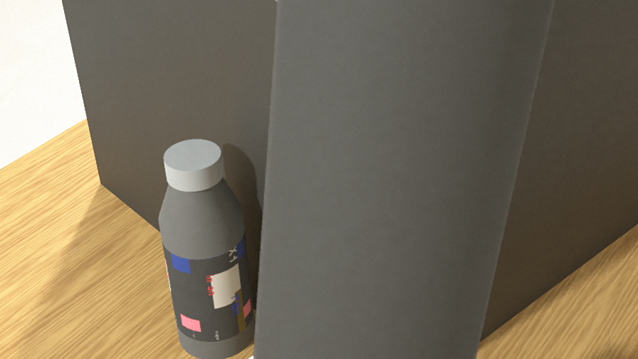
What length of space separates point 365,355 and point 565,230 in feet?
1.092

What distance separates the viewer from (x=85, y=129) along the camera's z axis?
29.79 inches

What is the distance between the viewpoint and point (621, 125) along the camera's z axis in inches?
21.71

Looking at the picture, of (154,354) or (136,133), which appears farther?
(136,133)

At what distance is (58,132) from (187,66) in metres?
1.920

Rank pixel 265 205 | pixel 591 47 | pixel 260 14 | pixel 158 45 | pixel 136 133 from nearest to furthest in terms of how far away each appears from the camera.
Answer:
pixel 265 205 → pixel 260 14 → pixel 591 47 → pixel 158 45 → pixel 136 133

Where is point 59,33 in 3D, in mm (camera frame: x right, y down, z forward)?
(-780, -438, 2800)

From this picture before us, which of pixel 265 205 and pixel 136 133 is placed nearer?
pixel 265 205

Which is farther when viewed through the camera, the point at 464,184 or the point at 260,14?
the point at 260,14

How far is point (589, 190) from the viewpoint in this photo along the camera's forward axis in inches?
21.99

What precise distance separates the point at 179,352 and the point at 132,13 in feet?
0.655

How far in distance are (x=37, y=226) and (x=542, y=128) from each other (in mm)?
360

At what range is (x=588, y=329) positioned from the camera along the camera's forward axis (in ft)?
1.810

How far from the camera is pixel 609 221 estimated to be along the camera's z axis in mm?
597

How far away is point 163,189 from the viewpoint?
608 mm

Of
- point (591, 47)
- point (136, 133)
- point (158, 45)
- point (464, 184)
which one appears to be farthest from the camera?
point (136, 133)

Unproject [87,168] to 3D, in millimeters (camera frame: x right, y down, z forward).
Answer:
(-176, -8, 711)

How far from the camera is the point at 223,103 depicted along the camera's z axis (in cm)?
49.9

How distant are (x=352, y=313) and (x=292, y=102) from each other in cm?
5.9

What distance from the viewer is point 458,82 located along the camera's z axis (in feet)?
0.712

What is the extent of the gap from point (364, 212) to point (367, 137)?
0.069 ft

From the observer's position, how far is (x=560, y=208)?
0.543 meters

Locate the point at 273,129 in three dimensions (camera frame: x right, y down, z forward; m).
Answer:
(-0.012, -0.013, 0.250)
